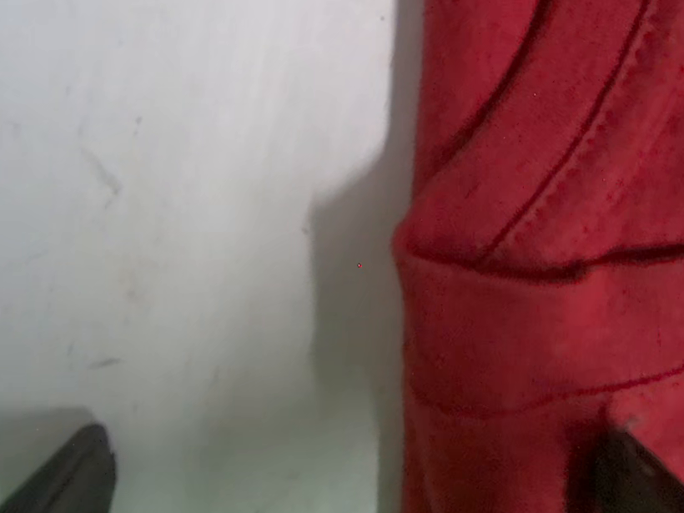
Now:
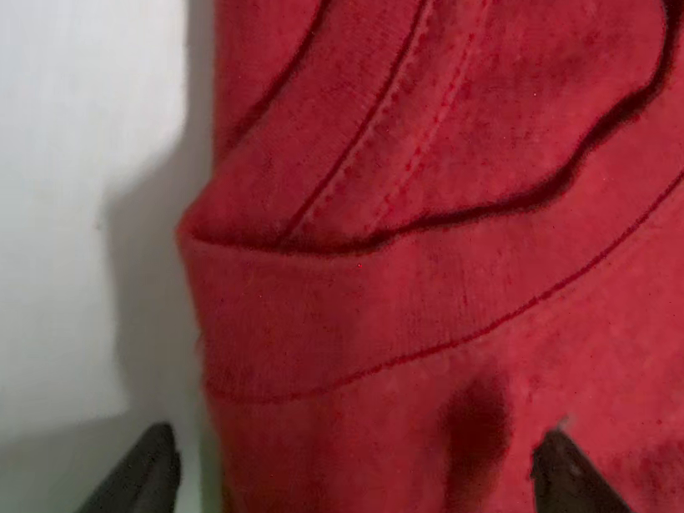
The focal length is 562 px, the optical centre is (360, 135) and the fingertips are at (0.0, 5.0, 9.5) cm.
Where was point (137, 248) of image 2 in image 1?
[337, 253]
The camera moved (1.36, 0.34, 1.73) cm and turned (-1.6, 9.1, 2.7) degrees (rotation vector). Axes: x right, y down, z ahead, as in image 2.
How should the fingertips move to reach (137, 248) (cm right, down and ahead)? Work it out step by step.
In image 1: (337, 253)
Lens distortion: small
Corrected for the turn = (337, 253) rotated by (1.6, -9.1, -2.7) degrees = (252, 242)
Shift in x = 252 − 137 = 115 px
Pixels from centre = 252 − 360 = -108 px
Depth = (focal length × move right − pixels from centre × move ahead) / shift = (562 × 1.36 − (-108) × 1.73) / 115 = (764.32 − (-186.84)) / 115 = 951.16 / 115 = 8.3 cm
Right of the camera = (x − centre x) × depth / focal length = (137 − 360) × 8.3 / 562 = -3.3 cm
Down from the camera = (y − centre y) × depth / focal length = (248 − 135) × 8.3 / 562 = 1.7 cm
Offset = (right, down, depth) − fingertips = (-3.3, 1.7, 8.3) − (0.0, 5.0, 9.5) = (-3.3, -3.3, -1.2) cm
If I closed now, would that point be between the fingertips? no
